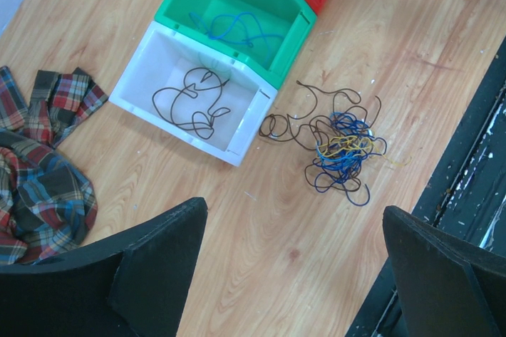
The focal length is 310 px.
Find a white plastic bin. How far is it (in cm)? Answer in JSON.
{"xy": [168, 55], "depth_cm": 44.2}
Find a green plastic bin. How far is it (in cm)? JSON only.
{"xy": [199, 16], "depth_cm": 46.9}
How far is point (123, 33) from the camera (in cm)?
48.5
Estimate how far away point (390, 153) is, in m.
0.442
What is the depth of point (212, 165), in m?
0.457
